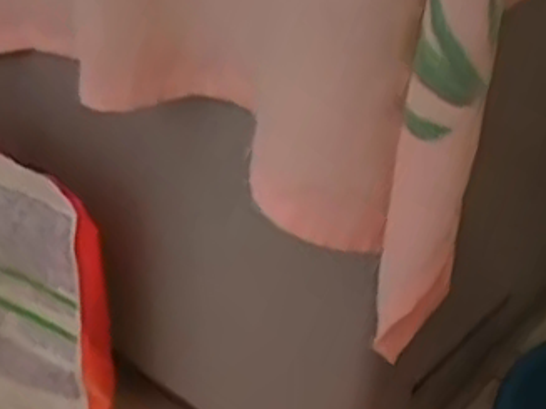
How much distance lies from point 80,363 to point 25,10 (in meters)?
0.268

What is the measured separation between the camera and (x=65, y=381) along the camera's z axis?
793mm

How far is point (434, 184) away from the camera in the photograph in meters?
0.514

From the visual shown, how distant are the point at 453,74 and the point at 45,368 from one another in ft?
1.484

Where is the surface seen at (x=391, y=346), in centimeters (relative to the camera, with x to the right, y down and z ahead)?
(7.2, 8.6, 60.0)

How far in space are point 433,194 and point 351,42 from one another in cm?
9.3

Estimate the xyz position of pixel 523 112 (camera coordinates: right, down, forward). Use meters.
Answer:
(0.284, -0.104, 1.127)

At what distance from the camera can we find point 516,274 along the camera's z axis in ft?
4.652

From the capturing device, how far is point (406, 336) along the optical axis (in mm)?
593

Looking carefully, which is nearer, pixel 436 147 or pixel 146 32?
pixel 436 147

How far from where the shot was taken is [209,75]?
60.9 cm

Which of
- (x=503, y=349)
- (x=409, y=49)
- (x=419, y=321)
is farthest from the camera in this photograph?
(x=503, y=349)

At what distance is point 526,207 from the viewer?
4.234ft

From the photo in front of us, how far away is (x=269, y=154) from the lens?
527 millimetres

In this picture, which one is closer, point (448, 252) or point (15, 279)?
point (448, 252)

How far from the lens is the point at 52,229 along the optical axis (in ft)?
2.403

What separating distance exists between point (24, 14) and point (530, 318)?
0.599 metres

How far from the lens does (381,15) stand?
0.475 metres

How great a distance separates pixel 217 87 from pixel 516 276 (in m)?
0.911

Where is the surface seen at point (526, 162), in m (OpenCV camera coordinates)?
(0.307, -0.051, 1.200)

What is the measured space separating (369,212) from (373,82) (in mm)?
76

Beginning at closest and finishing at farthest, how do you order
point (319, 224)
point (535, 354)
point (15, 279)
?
1. point (319, 224)
2. point (15, 279)
3. point (535, 354)

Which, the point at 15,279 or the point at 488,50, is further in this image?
the point at 15,279
